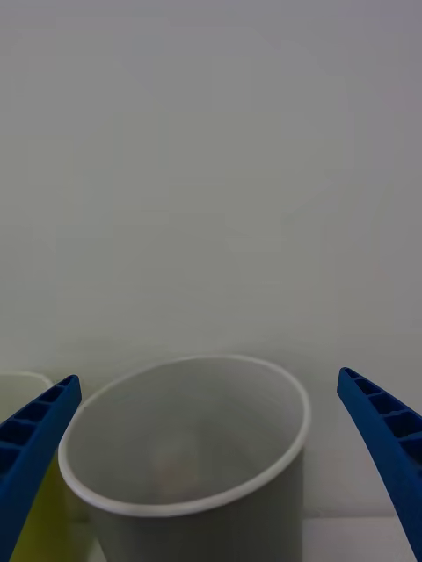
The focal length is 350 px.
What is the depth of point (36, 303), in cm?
38.5
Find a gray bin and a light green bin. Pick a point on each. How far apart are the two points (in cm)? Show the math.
Gray bin: at (131, 414), depth ≈ 35.1 cm
Light green bin: at (40, 519), depth ≈ 32.1 cm
Offset across the image ≈ 11.9 cm
Depth offset = 35.1 - 32.1 = 3.0 cm
Distance = √(offset across the image² + depth offset²) = √(11.9² + 3.0²) = 12.3 cm
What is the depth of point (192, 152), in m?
0.334
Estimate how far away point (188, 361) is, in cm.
36.9
